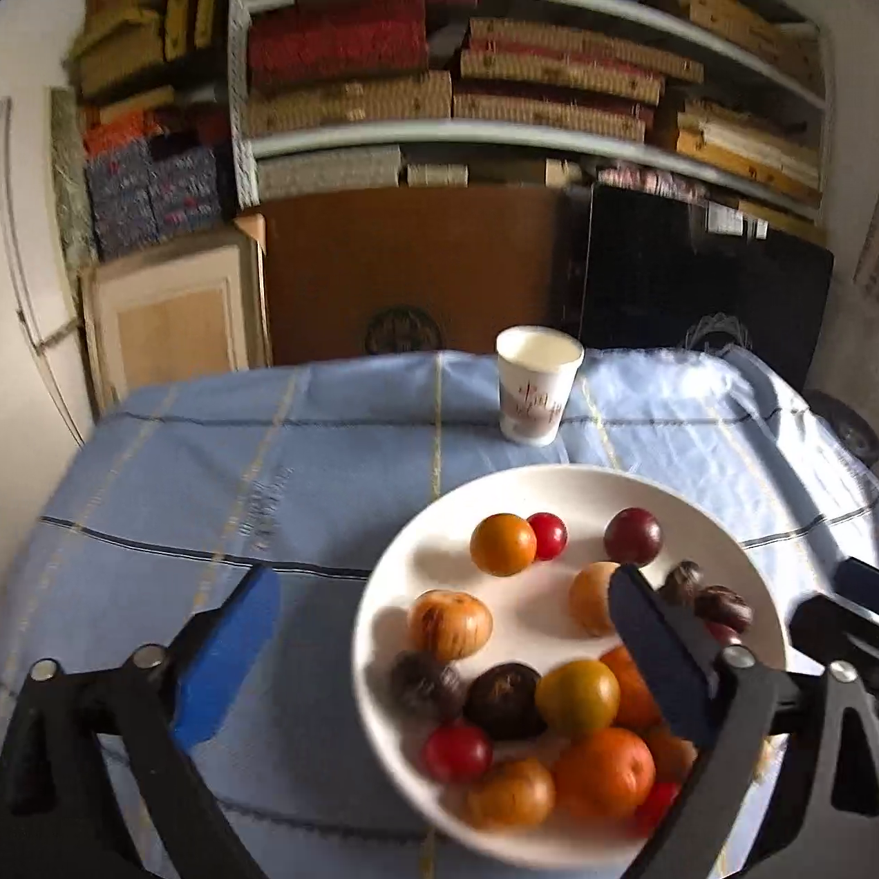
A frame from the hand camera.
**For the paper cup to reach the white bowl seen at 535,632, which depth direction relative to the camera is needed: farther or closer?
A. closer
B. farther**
A

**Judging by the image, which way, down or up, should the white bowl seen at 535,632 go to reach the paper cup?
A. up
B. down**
A

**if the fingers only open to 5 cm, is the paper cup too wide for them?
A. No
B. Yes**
B

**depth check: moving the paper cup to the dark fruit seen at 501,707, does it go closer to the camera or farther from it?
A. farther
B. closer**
B

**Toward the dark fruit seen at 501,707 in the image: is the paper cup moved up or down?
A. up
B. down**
B

